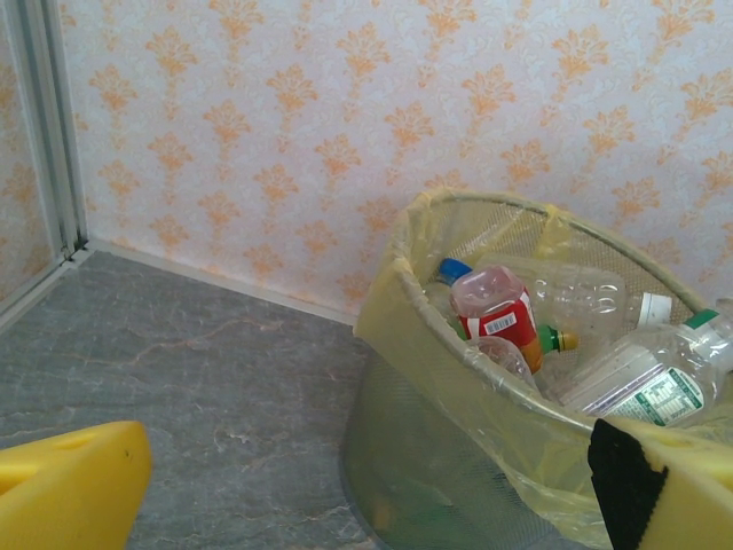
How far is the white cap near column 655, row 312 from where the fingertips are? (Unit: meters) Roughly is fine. 0.36 meters
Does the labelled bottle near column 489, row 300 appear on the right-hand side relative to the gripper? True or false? true
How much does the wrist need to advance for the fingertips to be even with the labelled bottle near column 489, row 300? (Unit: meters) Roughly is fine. 0.25 meters
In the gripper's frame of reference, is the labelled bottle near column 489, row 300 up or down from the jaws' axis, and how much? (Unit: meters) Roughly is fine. down by 0.10 meters
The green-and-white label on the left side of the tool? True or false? false
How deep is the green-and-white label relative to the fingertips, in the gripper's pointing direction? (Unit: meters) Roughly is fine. 0.16 meters
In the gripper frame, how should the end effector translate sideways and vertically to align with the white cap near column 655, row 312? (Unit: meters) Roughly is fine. right by 0.24 meters / down by 0.11 meters
